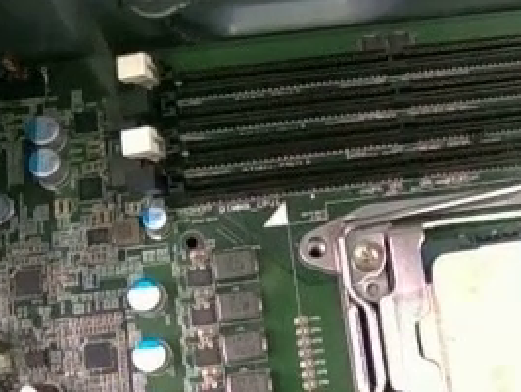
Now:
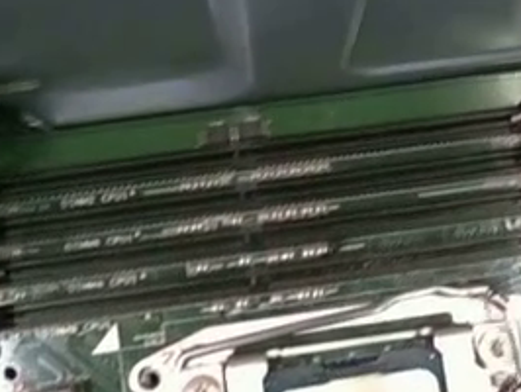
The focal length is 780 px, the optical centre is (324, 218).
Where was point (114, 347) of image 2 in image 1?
[283, 222]
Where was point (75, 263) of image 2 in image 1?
[249, 147]
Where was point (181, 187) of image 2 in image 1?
[340, 86]
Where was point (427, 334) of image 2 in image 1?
out of view
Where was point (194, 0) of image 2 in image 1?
out of view
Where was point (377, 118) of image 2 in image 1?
[508, 33]
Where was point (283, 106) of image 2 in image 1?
[426, 23]
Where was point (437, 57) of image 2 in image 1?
out of view
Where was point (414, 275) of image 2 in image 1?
out of view
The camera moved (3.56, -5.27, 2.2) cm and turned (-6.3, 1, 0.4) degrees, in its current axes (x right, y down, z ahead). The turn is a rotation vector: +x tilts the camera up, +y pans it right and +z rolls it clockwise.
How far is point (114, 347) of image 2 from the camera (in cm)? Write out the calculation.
Same point in image 1: (283, 222)
Lens distortion: small
Corrected for the turn = (283, 222) rotated by (6.3, -1, -0.4) degrees = (269, 136)
Parallax in y = 136 - 347 = -211 px
Pixels from centre = 136 - 218 = -82 px
Depth = (focal length · move down - pixels from centre · move ahead) / parallax = (780 · (-5.27) - (-82) · 2.2) / (-211) = (-4110.6 - (-180.4)) / (-211) = -3930.2 / (-211) = 18.6 cm
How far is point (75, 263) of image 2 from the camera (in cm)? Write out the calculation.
Same point in image 1: (249, 147)
Lens distortion: small
Corrected for the turn = (249, 147) rotated by (6.3, -1, -0.4) degrees = (233, 60)
Parallax in y = 60 - 263 = -203 px
Pixels from centre = 60 - 218 = -158 px
Depth = (focal length · move down - pixels from centre · move ahead) / parallax = (780 · (-5.27) - (-158) · 2.2) / (-203) = (-4110.6 - (-347.6)) / (-203) = -3763 / (-203) = 18.5 cm
